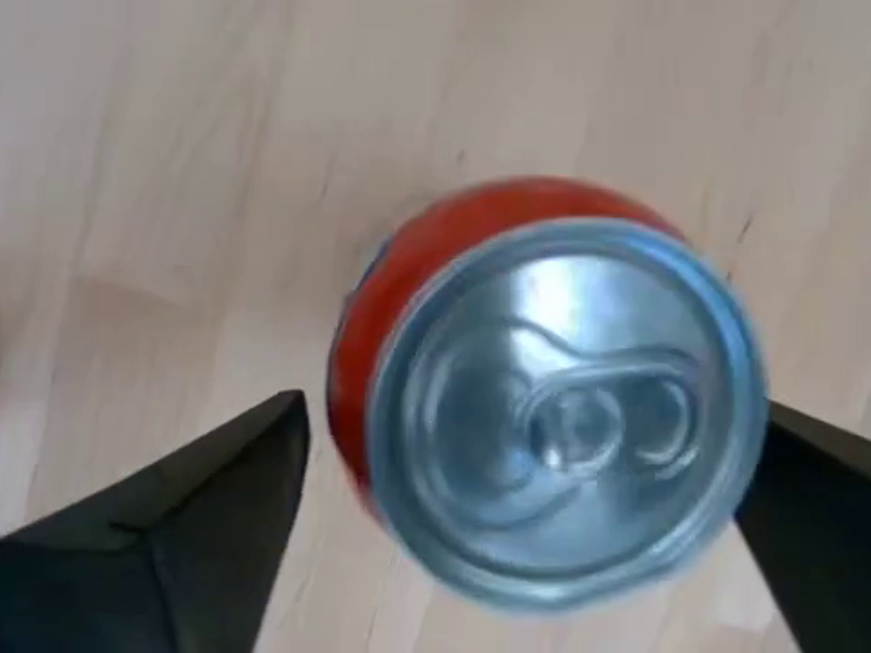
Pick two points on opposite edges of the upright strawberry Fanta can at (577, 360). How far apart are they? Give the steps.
True size: about 5.4 cm
Edge pixels: (394, 532), (692, 254)
Size in pixels = sqrt((692 - 394)^2 + (532 - 254)^2) = 408 px
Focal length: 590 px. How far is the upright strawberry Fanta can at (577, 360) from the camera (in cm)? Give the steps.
Depth = focal length * true size / size in pixels = 590 * 5.4 / 408 = 7.8 cm
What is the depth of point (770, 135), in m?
0.200
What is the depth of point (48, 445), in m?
0.190
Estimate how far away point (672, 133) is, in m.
0.195
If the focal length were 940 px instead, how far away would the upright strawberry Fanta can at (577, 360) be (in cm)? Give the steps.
Depth = focal length * true size / size in pixels = 940 * 5.4 / 408 = 12.4 cm
